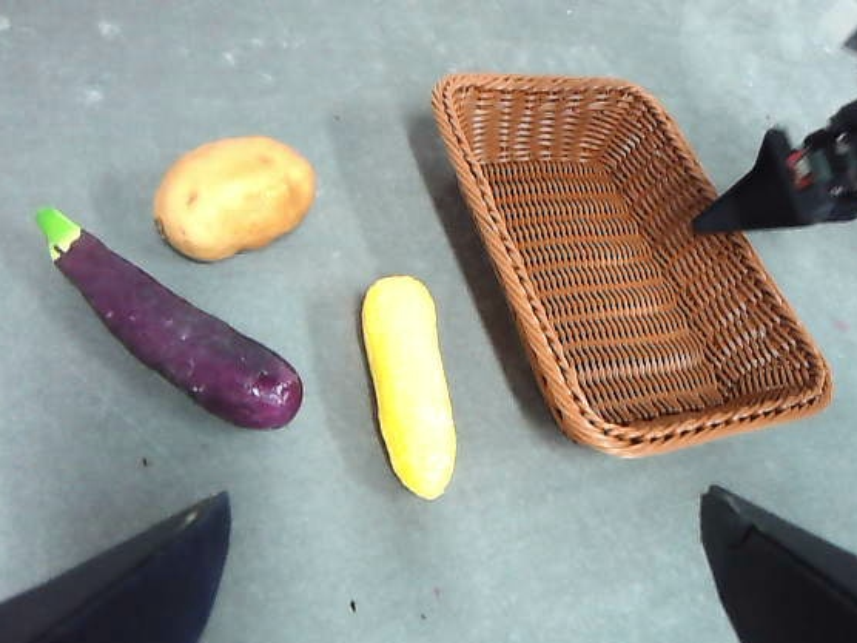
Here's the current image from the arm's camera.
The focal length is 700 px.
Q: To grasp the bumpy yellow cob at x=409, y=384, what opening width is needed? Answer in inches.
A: 1.6 inches
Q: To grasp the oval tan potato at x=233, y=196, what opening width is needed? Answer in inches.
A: 2.4 inches
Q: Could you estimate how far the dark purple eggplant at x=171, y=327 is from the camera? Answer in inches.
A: 13.8 inches
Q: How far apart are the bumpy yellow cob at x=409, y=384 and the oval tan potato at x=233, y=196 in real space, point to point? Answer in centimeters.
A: 14.3 centimeters
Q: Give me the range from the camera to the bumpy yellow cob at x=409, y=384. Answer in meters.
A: 0.374 meters
